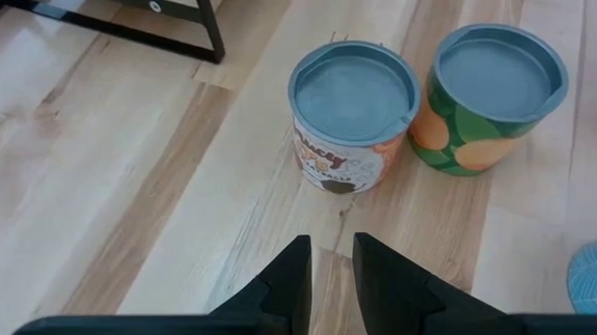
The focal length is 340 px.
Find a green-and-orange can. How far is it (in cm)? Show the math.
Location: (498, 81)
Edge pixels: (437, 51), (519, 137)
Apparent span = √((519 - 437)² + (137 - 51)²) = 119 px
True span ≈ 5.9 cm
Depth = focal length · true span / apparent span = 340 · 5.9 / 119 = 16.9 cm
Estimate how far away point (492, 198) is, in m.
0.20
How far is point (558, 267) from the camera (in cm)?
18.3
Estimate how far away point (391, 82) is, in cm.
17.5
